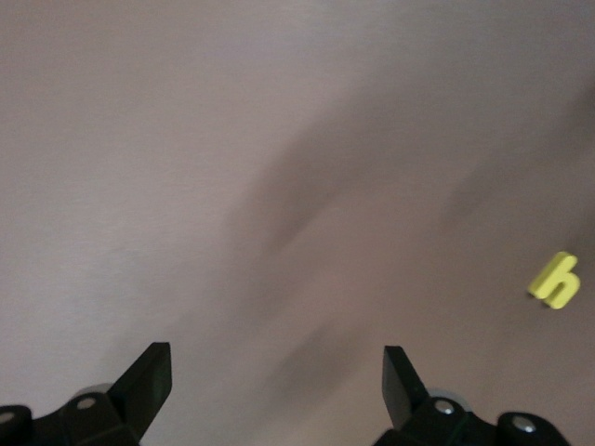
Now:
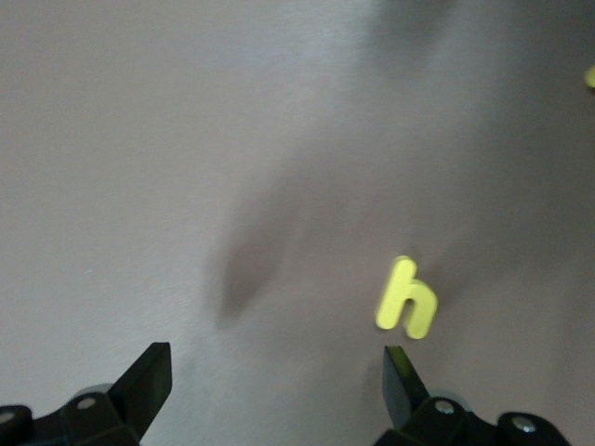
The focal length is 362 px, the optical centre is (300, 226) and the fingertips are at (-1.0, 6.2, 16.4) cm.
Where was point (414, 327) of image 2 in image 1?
[558, 300]
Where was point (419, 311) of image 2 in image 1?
[565, 291]
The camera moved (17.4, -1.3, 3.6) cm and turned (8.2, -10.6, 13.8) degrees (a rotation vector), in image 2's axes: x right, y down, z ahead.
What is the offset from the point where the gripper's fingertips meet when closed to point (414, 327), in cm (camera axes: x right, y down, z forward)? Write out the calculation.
Same point in image 1: (558, 300)
Lens distortion: small
Corrected for the turn = (558, 300) rotated by (-8.2, 10.6, -13.8) degrees = (707, 286)
Parallax in x = 707 - 414 = 293 px
Pixels from centre = 707 - 300 = 407 px
Depth = (focal length * move right - pixels from centre * move ahead) / parallax = (362 * 17.4 - 407 * 3.6) / 293 = (6298.8 - 1465.2) / 293 = 4833.6 / 293 = 16.5 cm
Right of the camera = (x - centre x) * depth / focal length = (414 - 300) * 16.5 / 362 = 5.2 cm
Down from the camera = (y - centre y) * depth / focal length = (327 - 226) * 16.5 / 362 = 4.6 cm
Offset = (right, down, depth) - fingertips = (5.2, 4.6, 16.5) - (-1.0, 6.2, 16.4) = (6.2, -1.6, 0.1) cm
If I closed now, would that point be between the fingertips? no
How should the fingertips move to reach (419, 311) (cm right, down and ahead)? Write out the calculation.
Same point in image 1: (565, 291)
Lens distortion: small
Corrected for the turn = (565, 291) rotated by (-8.2, 10.6, -13.8) degrees = (712, 274)
Parallax in x = 712 - 419 = 293 px
Pixels from centre = 712 - 300 = 412 px
Depth = (focal length * move right - pixels from centre * move ahead) / parallax = (362 * 17.4 - 412 * 3.6) / 293 = (6298.8 - 1483.2) / 293 = 4815.6 / 293 = 16.4 cm
Right of the camera = (x - centre x) * depth / focal length = (419 - 300) * 16.4 / 362 = 5.4 cm
Down from the camera = (y - centre y) * depth / focal length = (311 - 226) * 16.4 / 362 = 3.9 cm
Offset = (right, down, depth) - fingertips = (5.4, 3.9, 16.4) - (-1.0, 6.2, 16.4) = (6.4, -2.3, 0.0) cm
If I closed now, would that point be between the fingertips? no
